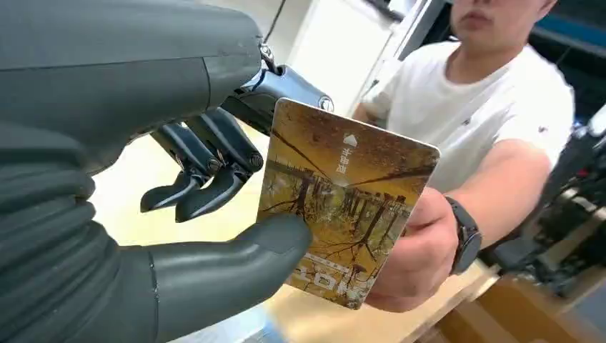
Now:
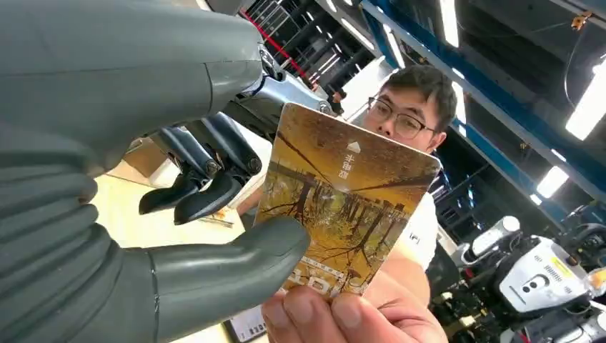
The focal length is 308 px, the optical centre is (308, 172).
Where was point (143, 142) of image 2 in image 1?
hidden
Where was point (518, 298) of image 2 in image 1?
out of view
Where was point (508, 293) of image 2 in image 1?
out of view
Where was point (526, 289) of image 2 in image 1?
out of view
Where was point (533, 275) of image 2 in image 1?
out of view
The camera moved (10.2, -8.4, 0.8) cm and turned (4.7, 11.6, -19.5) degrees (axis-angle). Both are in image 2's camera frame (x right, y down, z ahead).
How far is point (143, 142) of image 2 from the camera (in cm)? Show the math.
Match in image 1: hidden, so can't triangulate
Depth by eye ≈ 48.9 cm
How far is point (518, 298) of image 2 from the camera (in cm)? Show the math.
Match in image 1: out of view, so can't triangulate
Depth by eye ≈ 146.3 cm
